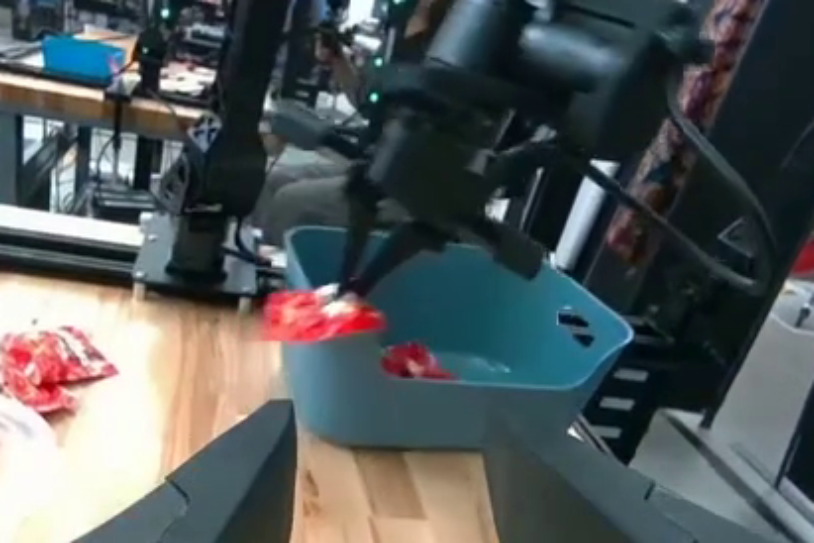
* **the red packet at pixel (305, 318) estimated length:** 75 mm
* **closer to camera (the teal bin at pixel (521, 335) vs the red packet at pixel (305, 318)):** the red packet
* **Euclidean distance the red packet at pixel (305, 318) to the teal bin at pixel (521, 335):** 272 mm
